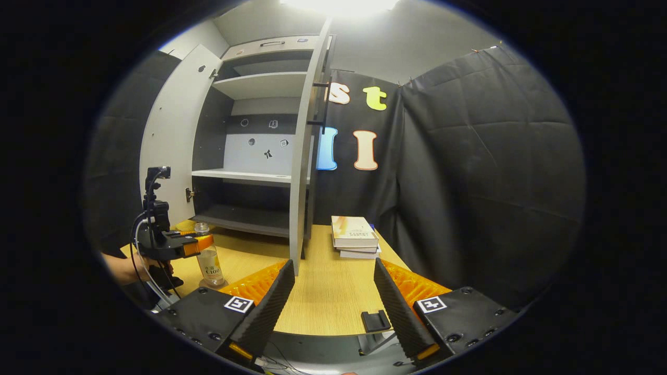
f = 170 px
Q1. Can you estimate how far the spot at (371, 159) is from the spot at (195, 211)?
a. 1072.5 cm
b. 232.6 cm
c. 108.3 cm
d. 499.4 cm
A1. c

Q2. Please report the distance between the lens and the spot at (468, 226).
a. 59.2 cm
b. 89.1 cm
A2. a

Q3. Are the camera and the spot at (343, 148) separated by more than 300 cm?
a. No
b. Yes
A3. a

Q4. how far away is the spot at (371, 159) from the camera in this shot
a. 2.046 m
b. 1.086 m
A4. b

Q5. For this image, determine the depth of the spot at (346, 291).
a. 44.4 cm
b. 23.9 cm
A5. a

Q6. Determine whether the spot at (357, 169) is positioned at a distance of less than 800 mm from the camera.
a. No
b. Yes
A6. a

